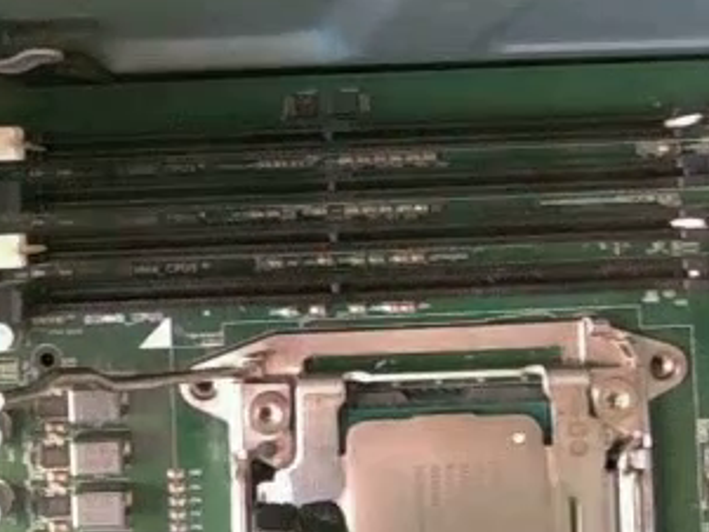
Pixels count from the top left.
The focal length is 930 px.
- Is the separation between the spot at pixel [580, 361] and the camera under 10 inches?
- yep
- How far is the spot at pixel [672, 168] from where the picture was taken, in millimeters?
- 196 millimeters
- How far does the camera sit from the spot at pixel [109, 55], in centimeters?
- 18.1 centimeters
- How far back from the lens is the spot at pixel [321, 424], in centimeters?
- 18.6 centimeters
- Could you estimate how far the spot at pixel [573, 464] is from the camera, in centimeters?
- 19.3 centimeters
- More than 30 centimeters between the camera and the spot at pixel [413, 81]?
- nope
